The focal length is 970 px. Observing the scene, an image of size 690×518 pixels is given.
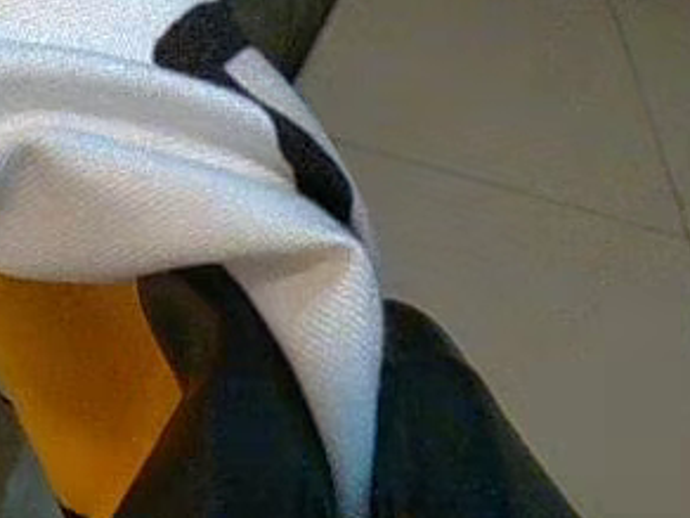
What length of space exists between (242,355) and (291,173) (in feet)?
0.052

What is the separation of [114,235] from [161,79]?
0.012 metres

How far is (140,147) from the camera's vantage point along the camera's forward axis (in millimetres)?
71

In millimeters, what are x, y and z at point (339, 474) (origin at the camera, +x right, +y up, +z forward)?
(-1, -15, 68)

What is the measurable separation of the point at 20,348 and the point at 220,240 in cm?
5.7

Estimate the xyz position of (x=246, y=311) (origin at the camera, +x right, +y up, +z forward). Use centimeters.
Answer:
(-0.8, -0.4, 7.4)

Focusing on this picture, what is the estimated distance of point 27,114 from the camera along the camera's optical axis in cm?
6.9

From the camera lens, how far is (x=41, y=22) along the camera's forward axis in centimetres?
7.5

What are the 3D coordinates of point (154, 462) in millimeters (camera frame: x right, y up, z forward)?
(-13, -14, 66)

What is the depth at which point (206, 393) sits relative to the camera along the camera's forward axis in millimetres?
67

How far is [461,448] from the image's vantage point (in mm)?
68

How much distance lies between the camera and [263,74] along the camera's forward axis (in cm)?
8.1

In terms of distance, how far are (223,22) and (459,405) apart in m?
0.037

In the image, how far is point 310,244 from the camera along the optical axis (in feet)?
0.237

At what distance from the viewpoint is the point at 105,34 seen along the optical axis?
0.075m

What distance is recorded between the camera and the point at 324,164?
7.8 centimetres
